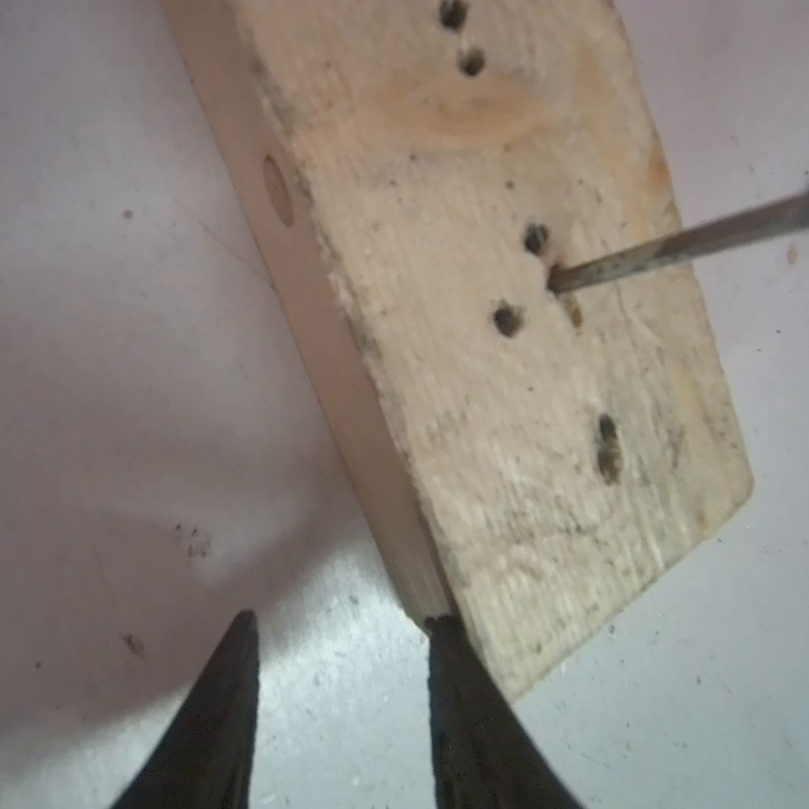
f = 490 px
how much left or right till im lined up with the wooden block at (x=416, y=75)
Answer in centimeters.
1.4 cm right.
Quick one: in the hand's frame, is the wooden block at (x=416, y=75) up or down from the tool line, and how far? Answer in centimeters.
9.2 cm up.
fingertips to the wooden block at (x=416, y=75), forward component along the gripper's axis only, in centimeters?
Approx. 3.6 cm.
